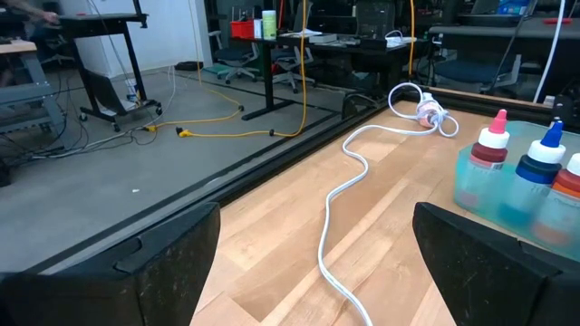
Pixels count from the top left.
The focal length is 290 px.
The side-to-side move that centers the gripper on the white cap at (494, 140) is 0.209 metres right.
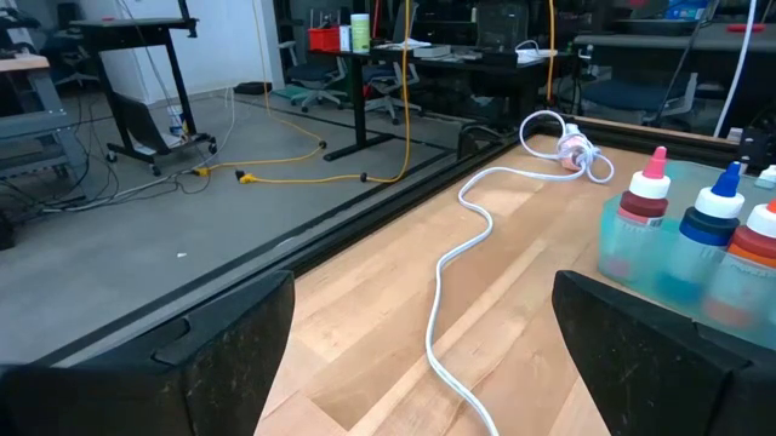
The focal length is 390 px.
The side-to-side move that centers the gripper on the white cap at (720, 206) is 0.238 metres right.
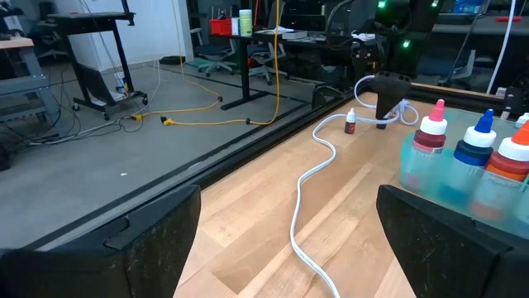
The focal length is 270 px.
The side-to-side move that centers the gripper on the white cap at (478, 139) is 0.228 metres right.
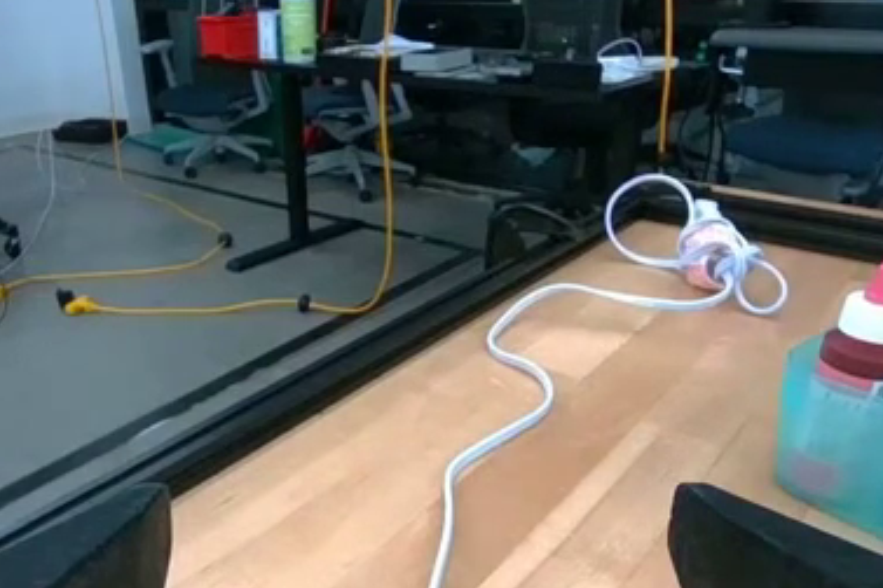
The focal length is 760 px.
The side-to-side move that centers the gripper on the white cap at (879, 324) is 0.209 metres right.
